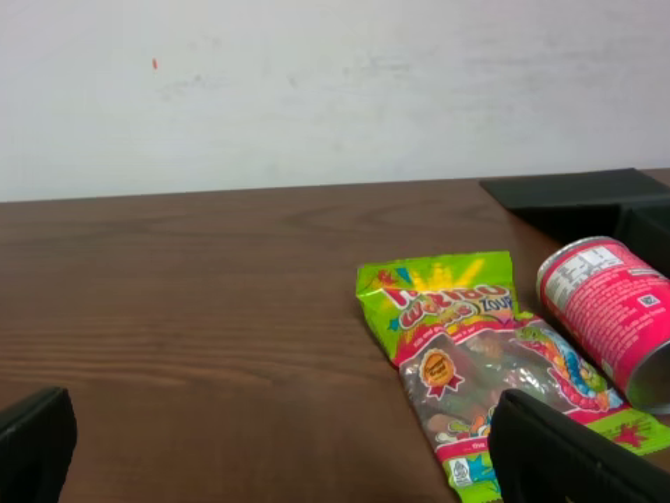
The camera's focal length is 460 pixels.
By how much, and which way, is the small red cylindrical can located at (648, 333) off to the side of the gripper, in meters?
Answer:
right: 0.211 m
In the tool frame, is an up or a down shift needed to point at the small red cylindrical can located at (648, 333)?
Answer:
down
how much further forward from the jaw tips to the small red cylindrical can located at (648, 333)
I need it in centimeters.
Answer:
13.9 cm
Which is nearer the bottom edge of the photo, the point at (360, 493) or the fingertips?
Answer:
the point at (360, 493)
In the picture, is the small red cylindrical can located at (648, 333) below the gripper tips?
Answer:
no
